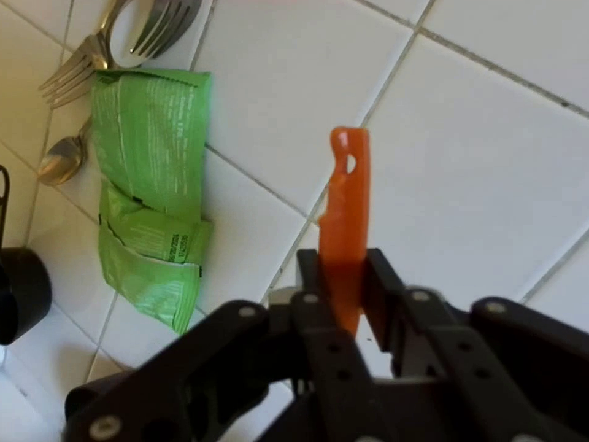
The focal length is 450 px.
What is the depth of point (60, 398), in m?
0.470
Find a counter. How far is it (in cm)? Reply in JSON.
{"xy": [478, 154], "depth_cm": 21.3}
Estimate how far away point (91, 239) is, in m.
0.380
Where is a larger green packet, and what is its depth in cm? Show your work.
Location: (151, 134)
Edge pixels: (150, 70), (153, 318)
Size in the image = √((153 − 150)² + (318 − 70)²) = 248 px
True size ≈ 17.4 cm
Depth = focal length × true size ÷ size in the image = 450 × 17.4 ÷ 248 = 31.6 cm
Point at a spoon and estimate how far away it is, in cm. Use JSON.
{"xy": [61, 161], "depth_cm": 35.5}
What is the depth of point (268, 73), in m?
0.259
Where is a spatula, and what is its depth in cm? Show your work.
Location: (346, 221)
Edge pixels: (319, 229), (367, 232)
Size in the image = √((367 − 319)² + (232 − 229)²) = 48 px
True size ≈ 1.6 cm
Depth = focal length × true size ÷ size in the image = 450 × 1.6 ÷ 48 = 15.0 cm
